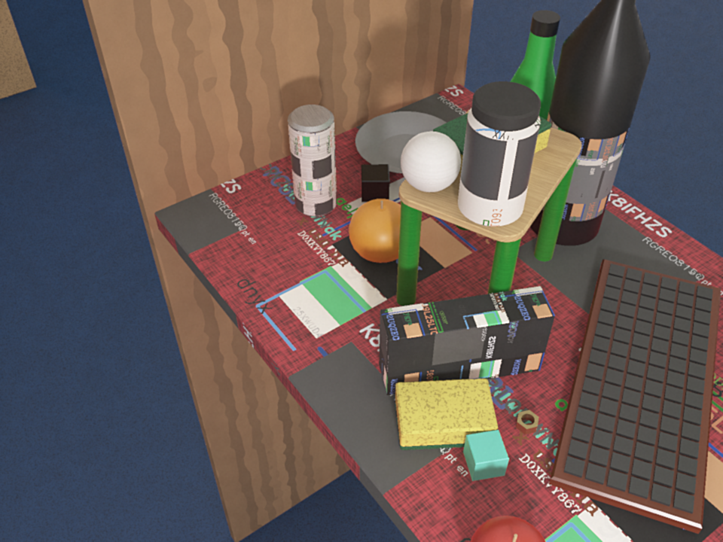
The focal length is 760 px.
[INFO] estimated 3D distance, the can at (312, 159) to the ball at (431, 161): 22.8 cm
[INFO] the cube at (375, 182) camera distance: 94.5 cm
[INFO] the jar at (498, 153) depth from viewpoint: 63.2 cm
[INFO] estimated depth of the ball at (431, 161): 69.1 cm
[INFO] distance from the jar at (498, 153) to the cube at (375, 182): 32.8 cm
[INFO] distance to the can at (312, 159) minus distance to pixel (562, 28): -228.1 cm
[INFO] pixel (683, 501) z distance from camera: 66.2 cm
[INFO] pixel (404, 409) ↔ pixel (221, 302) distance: 27.2 cm
